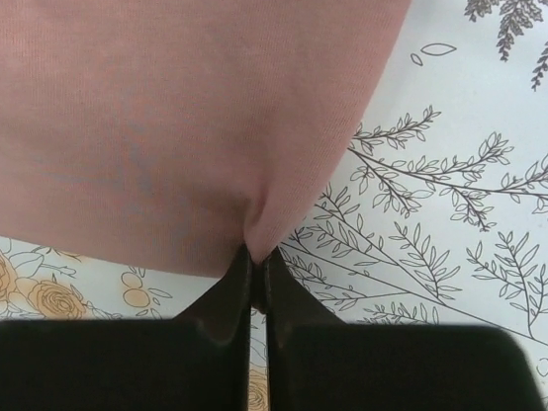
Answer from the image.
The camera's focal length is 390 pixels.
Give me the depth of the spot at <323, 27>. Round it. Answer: ~0.11 m
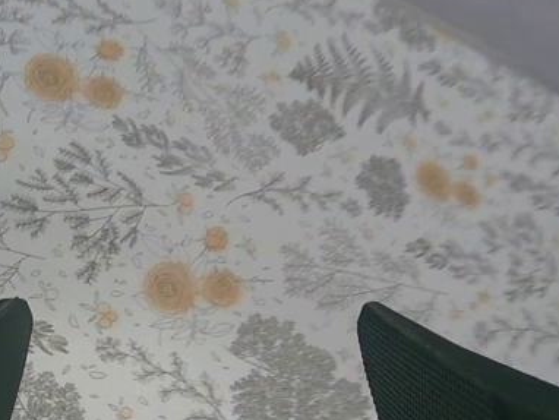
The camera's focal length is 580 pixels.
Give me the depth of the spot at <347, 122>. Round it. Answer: ~0.55 m
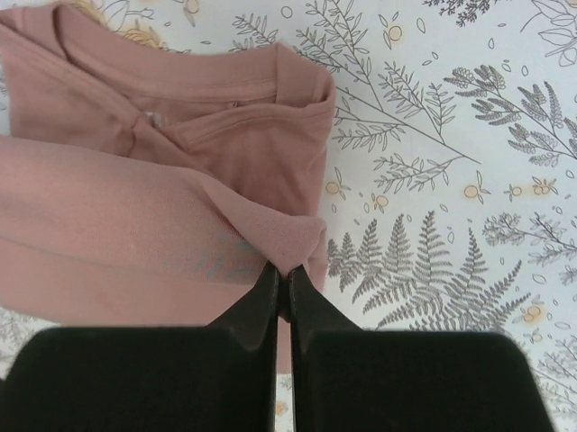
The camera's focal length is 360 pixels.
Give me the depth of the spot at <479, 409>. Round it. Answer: ~0.03 m
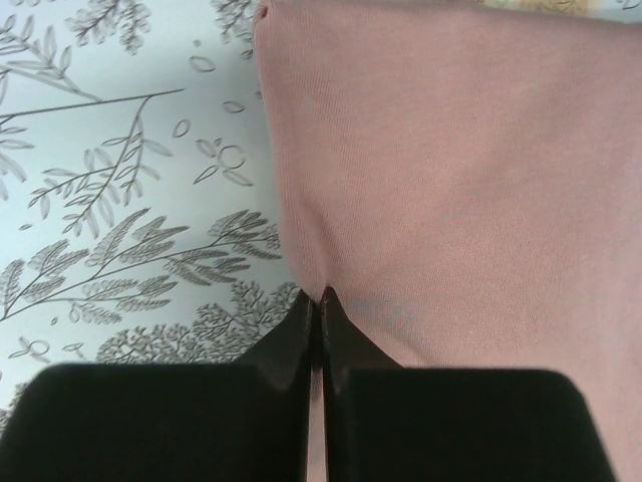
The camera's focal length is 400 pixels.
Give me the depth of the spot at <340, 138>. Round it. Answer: ~0.13 m
